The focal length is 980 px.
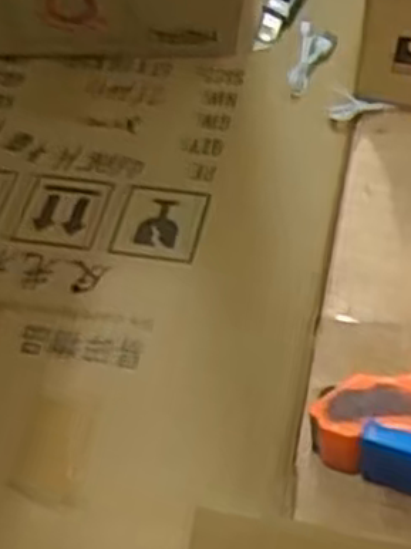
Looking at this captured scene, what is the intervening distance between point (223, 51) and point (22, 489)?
42.7cm

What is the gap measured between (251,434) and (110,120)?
325 millimetres

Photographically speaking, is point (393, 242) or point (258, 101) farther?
point (258, 101)

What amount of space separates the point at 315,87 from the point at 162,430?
0.346 meters

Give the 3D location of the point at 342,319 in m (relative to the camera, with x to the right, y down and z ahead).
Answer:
(0.101, 0.033, 0.729)

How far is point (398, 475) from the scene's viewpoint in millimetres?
626

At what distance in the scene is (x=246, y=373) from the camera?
0.700 m

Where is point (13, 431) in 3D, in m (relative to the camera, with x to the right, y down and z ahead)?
(-0.129, 0.105, 0.682)

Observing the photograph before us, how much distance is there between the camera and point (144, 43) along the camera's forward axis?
877 millimetres

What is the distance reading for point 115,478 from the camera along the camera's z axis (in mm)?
648

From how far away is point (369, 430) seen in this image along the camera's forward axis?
1.987 feet

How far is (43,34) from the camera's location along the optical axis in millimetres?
887

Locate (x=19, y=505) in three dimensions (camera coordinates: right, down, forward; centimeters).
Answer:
(-11.8, 14.6, 64.8)

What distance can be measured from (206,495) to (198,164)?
0.956 feet

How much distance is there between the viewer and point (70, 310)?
73.4 cm

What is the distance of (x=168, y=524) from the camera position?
62.3 cm

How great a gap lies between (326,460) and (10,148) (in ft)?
1.259

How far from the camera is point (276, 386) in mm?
696

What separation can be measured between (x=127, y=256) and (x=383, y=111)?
0.845 feet
